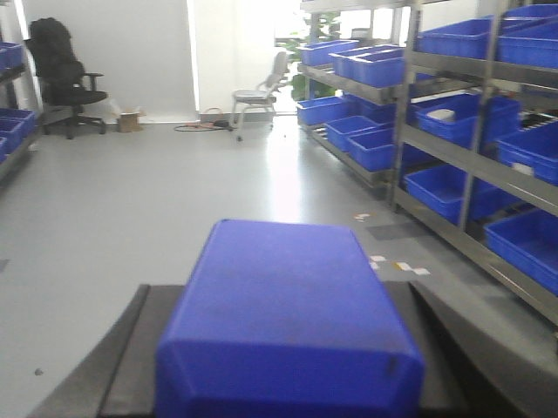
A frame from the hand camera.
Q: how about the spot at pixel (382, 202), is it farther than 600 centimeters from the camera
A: no
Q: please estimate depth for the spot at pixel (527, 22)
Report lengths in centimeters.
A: 169.0 centimeters
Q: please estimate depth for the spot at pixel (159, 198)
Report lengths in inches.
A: 113.5 inches
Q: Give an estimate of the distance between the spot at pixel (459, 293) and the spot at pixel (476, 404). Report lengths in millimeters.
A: 1961 millimeters
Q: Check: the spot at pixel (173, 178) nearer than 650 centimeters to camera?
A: yes
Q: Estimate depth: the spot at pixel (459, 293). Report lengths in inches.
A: 72.6 inches
